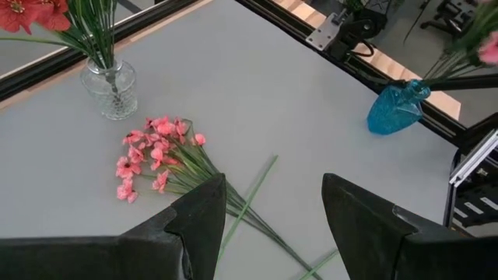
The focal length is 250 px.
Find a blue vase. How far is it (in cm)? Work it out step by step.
Position in the image: (395, 109)
Edge pixels: (389, 84), (406, 126)
Apparent span = sqrt((406 - 389)**2 + (126 - 84)**2) = 45 px
Actual span ~ 9.1 cm
Distance = focal length * actual span / apparent span = 250 * 9.1 / 45 = 50.6 cm
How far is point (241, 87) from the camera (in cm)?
51.9
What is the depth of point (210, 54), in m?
0.547
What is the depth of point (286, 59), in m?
0.594
